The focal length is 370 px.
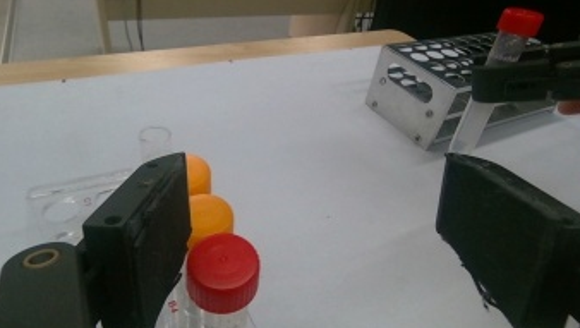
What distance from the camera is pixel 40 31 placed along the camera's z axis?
2.06 meters

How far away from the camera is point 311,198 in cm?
31.3

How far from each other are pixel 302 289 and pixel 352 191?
112 millimetres

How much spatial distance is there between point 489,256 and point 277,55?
481mm

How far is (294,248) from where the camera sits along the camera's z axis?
0.27 meters

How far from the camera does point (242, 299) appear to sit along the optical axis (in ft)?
0.33

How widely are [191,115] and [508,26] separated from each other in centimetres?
28.2

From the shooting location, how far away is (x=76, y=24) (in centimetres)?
220.1

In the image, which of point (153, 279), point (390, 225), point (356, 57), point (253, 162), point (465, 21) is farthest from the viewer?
point (465, 21)

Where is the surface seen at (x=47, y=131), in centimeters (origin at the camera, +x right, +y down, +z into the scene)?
(-22.2, -3.0, 33.1)

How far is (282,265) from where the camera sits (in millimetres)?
257

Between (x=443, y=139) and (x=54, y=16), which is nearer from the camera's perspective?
(x=443, y=139)

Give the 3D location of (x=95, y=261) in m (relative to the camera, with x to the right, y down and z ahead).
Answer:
(-0.035, 0.017, 0.065)

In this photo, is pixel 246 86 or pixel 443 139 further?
pixel 246 86

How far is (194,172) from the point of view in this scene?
0.14m

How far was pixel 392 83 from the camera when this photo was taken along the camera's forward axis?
0.41 m

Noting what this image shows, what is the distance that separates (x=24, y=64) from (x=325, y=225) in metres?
0.43

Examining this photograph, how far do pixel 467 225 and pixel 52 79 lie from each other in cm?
49.2

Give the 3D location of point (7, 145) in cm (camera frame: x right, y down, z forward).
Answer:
(-24.2, -1.6, 30.9)

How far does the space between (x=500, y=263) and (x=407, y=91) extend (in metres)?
0.34

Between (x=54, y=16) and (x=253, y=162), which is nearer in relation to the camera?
(x=253, y=162)

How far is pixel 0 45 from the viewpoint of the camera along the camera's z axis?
1.87 m

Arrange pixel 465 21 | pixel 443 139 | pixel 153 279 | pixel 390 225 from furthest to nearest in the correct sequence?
pixel 465 21 → pixel 443 139 → pixel 390 225 → pixel 153 279
